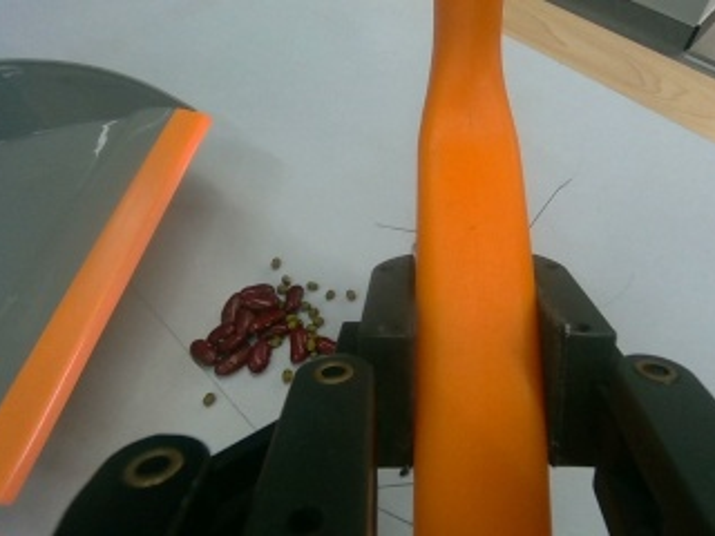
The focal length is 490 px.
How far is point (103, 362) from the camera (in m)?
0.21
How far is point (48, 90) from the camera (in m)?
0.23
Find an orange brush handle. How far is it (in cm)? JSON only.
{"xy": [479, 387], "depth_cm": 8.1}
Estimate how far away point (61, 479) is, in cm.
18.2
